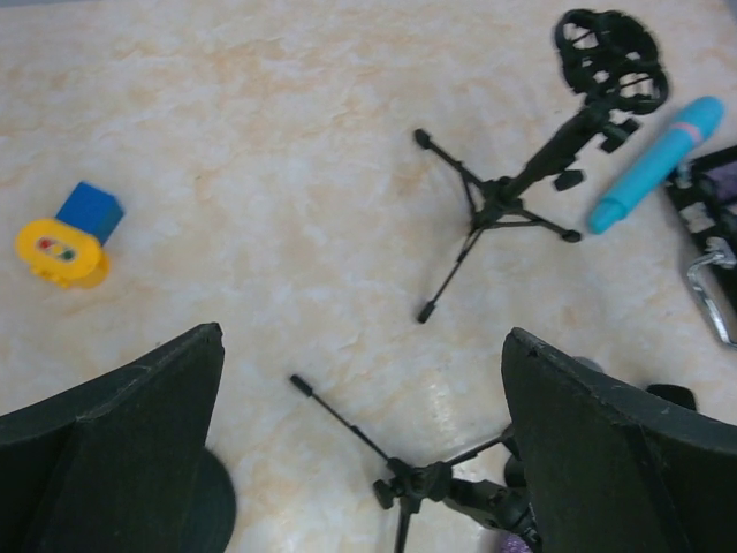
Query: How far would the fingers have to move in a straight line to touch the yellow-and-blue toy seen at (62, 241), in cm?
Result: 33.1 centimetres
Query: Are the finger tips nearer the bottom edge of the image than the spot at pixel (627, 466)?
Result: no
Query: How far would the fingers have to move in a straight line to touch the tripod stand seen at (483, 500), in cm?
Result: 15.2 centimetres
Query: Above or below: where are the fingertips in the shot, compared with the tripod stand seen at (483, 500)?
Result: above
